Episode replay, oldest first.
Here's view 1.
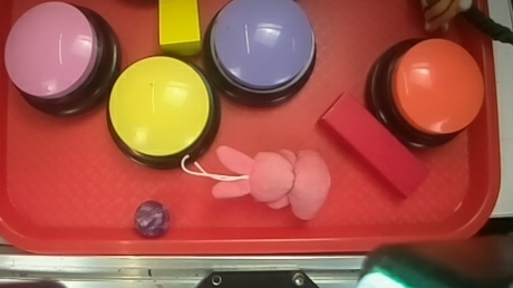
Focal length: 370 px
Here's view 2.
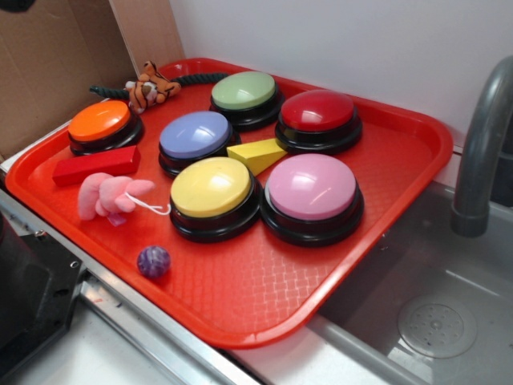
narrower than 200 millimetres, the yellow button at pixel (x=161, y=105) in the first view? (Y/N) Y.
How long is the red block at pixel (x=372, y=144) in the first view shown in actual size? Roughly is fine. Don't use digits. Ninety-one millimetres.
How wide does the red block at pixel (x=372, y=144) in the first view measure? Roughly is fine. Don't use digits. Twenty-nine millimetres.
